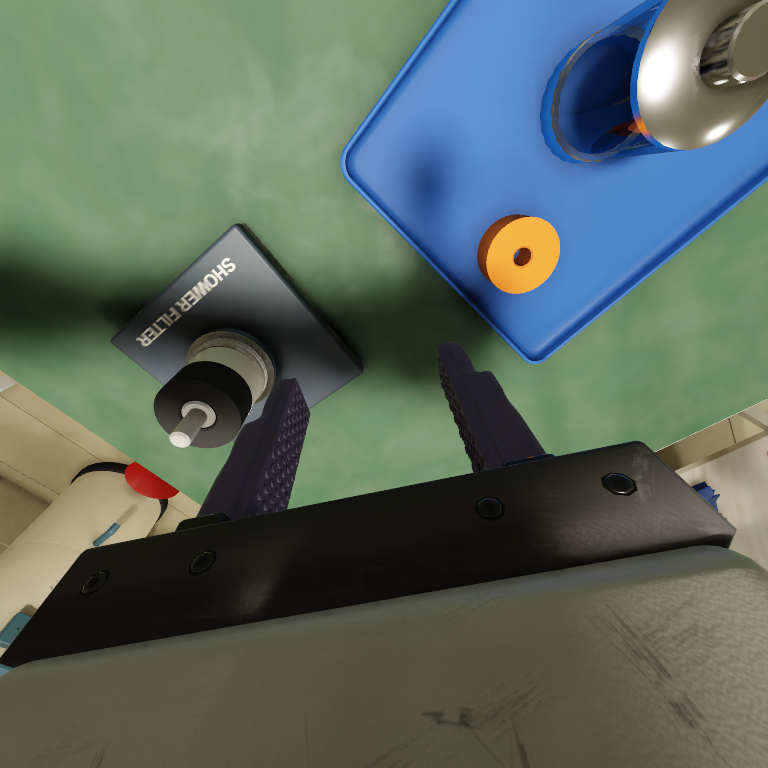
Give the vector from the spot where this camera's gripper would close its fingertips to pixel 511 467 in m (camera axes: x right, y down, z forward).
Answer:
(0.029, 0.017, -0.089)

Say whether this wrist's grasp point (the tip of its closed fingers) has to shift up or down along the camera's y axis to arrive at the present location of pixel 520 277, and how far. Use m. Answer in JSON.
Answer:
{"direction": "up", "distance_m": 0.067}

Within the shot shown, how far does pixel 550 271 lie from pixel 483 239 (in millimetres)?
47

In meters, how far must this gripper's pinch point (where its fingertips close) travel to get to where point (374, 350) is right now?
0.123

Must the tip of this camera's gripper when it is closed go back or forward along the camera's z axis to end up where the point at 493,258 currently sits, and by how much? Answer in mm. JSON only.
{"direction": "forward", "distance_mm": 65}

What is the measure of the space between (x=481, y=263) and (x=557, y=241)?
46 millimetres

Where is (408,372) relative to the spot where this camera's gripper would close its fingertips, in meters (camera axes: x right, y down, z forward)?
(0.026, -0.008, 0.131)

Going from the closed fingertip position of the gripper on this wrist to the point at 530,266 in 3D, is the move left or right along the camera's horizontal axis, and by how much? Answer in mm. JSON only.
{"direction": "right", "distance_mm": 99}

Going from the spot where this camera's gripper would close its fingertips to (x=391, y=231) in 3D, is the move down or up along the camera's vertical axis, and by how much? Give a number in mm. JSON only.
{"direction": "up", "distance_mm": 100}

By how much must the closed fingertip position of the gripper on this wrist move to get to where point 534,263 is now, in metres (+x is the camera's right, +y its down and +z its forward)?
(0.101, -0.075, 0.067)

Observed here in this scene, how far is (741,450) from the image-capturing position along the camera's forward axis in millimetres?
1074

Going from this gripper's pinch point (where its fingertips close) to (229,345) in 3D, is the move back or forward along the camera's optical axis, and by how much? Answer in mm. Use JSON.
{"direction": "forward", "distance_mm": 66}

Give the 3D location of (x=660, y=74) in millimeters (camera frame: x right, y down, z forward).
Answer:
(100, -111, 125)

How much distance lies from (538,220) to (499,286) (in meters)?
0.042

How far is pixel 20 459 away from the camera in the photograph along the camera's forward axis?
4.467 ft

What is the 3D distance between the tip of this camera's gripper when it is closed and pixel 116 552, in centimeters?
10.2

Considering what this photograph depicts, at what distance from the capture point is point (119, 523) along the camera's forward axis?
1.247 meters

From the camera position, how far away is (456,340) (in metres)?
0.272

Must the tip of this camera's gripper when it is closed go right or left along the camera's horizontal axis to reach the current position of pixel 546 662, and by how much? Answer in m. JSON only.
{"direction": "right", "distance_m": 0.024}

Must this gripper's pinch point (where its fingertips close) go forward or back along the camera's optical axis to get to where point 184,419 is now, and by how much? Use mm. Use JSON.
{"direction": "forward", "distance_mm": 28}
